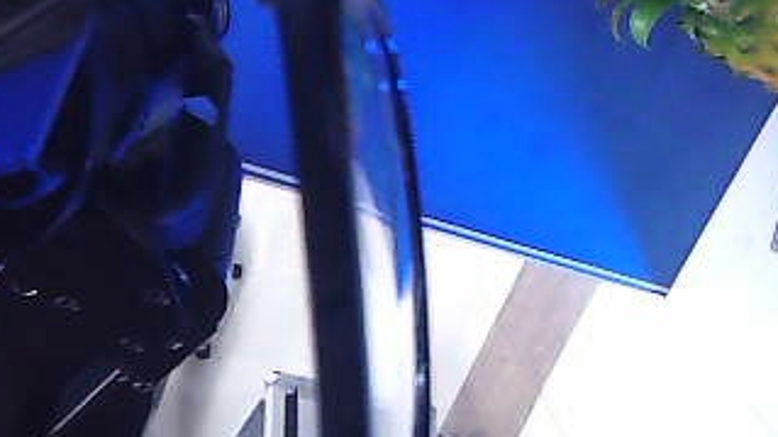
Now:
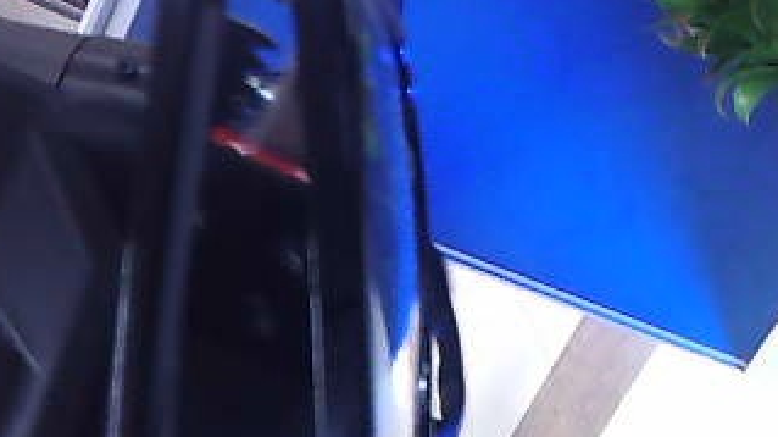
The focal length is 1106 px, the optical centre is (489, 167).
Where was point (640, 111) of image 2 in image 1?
[540, 43]
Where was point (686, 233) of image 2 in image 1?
[597, 163]
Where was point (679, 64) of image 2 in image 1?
out of view
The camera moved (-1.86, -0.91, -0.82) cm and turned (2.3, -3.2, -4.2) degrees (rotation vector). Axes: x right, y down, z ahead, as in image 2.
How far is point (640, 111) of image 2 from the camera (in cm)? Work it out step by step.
Match in image 1: (540, 43)
Lens distortion: small
With the camera's turn undone = (540, 43) rotated by (-2.3, 3.2, 4.2) degrees = (609, 94)
Disparity in x = 609 - 640 = -31 px
Pixels from centre = 609 - 489 = 120 px
Depth = (focal length * move right - pixels from centre * move ahead) / disparity = (1106 * (-1.86) - 120 * (-0.82)) / (-31) = (-2057.16 - (-98.4)) / (-31) = -1958.76 / (-31) = 63.2 cm
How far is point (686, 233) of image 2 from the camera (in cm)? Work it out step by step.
Match in image 1: (597, 163)
Lens distortion: small
With the camera's turn undone = (597, 163) rotated by (-2.3, 3.2, 4.2) degrees = (658, 218)
Disparity in x = 658 - 686 = -28 px
Pixels from centre = 658 - 489 = 169 px
Depth = (focal length * move right - pixels from centre * move ahead) / disparity = (1106 * (-1.86) - 169 * (-0.82)) / (-28) = (-2057.16 - (-138.58)) / (-28) = -1918.58 / (-28) = 68.5 cm
